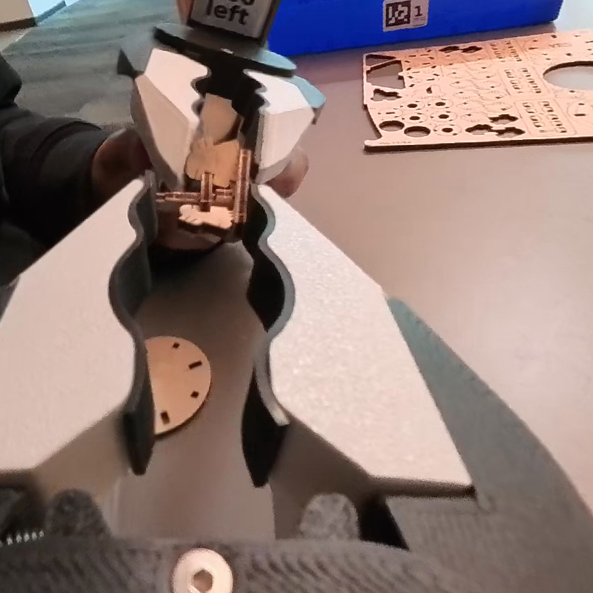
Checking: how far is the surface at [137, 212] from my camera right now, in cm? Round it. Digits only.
11
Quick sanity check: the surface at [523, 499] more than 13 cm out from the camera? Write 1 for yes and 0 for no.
0
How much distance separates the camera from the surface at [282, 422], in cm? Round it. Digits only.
7
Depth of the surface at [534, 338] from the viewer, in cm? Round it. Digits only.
24
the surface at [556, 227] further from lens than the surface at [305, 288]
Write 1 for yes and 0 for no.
1
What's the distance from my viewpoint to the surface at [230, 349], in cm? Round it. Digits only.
24
